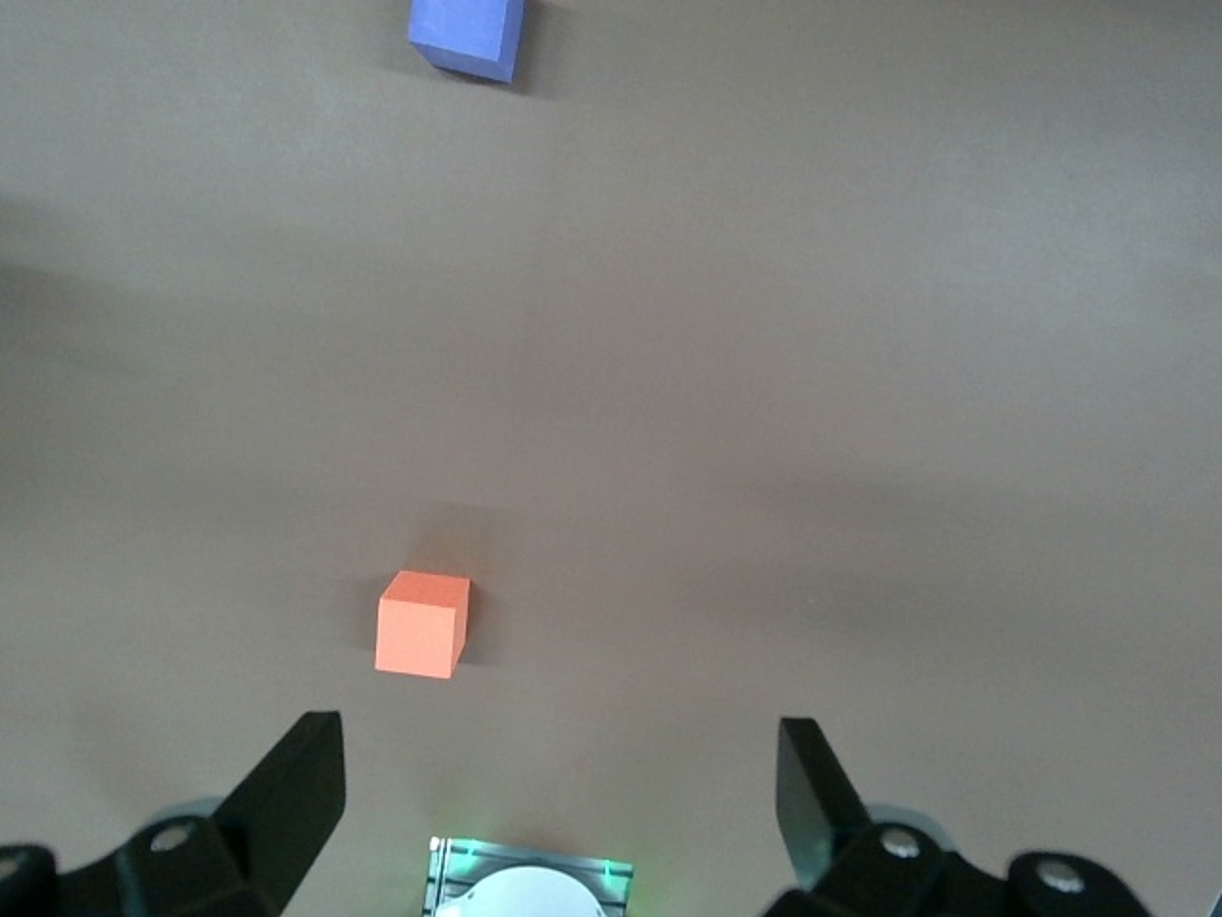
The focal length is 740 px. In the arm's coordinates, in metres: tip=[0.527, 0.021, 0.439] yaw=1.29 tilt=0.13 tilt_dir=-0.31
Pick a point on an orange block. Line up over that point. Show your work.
Orange block: pixel (422, 610)
Spot straight below the gripper: (599, 403)
Error right in the image: about -0.138 m
Error up in the image: about -0.151 m
Image right, in the arm's axes = (cos(yaw), sin(yaw)) = (cos(1.29), sin(1.29)) = (0.277, 0.961)
Image up, in the arm's axes = (-sin(yaw), cos(yaw)) = (-0.961, 0.277)
Move = error right * image right + error up * image up = -0.138 * (0.277, 0.961) + (-0.151) * (-0.961, 0.277) = (0.107, -0.174) m
Target = tip + move = (0.527, 0.021) + (0.107, -0.174) = (0.634, -0.153) m
Distance to move = sqrt(0.107^2 + (-0.174)^2) = 0.204 m
Already lined up (within 0.02 m)? 0.204 >= 0.02, so no
